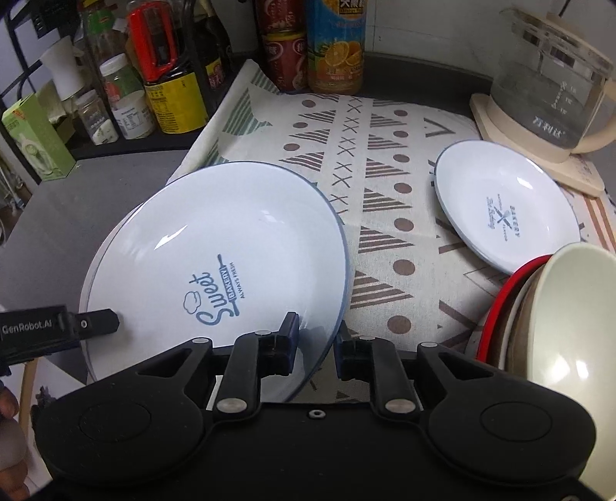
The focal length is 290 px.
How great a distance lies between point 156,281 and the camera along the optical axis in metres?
0.19

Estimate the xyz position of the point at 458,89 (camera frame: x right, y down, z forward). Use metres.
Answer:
(0.224, -0.266, 0.355)

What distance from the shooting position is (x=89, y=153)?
1.077 ft

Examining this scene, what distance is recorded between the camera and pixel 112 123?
1.073 ft

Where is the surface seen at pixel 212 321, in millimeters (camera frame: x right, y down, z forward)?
(-68, 40, 178)

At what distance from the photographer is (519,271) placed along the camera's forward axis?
134 millimetres

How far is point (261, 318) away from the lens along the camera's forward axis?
0.568 ft

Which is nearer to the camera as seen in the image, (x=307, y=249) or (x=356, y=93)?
(x=307, y=249)

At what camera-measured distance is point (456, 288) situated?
212 millimetres

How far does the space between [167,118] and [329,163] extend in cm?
19.9

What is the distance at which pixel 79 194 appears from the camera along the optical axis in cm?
30.1

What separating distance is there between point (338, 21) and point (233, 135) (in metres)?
0.19

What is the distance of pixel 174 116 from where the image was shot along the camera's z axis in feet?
0.89

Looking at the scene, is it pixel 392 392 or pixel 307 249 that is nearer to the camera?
pixel 392 392

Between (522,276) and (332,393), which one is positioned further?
(332,393)

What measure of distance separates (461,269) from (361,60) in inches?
11.92

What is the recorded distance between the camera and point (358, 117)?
12.98 inches

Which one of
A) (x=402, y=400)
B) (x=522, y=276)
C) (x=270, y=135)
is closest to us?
(x=402, y=400)

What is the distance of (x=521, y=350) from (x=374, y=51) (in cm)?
44.9

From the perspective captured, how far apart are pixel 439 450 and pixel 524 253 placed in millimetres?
259

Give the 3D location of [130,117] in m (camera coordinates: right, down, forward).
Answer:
(-0.250, -0.191, 0.293)

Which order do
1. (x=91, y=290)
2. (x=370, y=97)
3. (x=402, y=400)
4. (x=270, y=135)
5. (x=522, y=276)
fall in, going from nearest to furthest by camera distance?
1. (x=402, y=400)
2. (x=522, y=276)
3. (x=91, y=290)
4. (x=270, y=135)
5. (x=370, y=97)

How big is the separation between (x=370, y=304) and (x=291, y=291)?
6.6 centimetres
